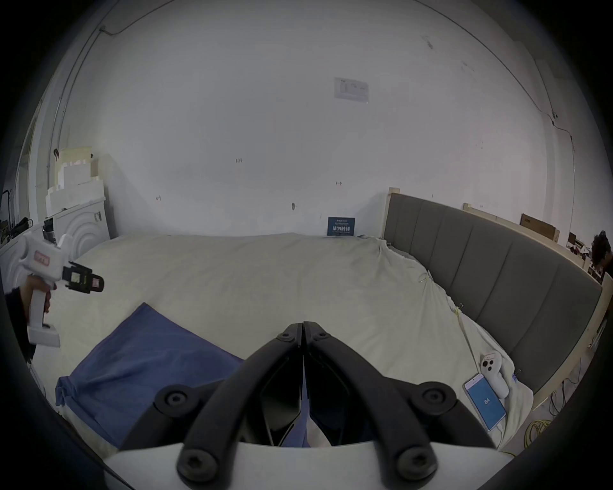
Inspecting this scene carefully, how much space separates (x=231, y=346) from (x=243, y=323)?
2.97 inches

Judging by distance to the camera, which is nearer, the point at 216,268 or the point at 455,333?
the point at 455,333

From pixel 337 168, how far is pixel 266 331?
96.7cm

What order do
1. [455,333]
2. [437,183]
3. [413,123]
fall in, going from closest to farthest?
[455,333]
[413,123]
[437,183]

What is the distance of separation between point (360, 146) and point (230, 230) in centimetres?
99.0

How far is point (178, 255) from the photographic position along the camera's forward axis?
2.417 ft

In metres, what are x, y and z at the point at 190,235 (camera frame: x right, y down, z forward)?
(-0.772, -0.064, 1.041)

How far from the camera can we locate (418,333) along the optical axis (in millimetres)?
375

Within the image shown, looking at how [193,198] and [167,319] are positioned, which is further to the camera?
[193,198]

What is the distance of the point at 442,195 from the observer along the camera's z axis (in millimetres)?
1120

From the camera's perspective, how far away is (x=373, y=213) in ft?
3.754

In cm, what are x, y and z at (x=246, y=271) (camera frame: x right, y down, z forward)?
(-22.7, 9.9, 65.5)

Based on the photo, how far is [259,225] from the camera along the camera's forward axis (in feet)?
3.677

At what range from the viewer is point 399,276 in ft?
2.067

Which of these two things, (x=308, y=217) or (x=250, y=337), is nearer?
(x=250, y=337)

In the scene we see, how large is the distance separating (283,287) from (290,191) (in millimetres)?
674

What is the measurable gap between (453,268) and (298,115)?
1.092 meters

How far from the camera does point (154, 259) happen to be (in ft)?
2.174

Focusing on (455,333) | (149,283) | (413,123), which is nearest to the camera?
(455,333)

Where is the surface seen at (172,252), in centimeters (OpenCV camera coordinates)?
(-68.6, 3.4, 76.6)

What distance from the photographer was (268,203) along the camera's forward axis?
1079mm

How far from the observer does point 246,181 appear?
1.020 meters

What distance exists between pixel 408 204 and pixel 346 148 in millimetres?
505
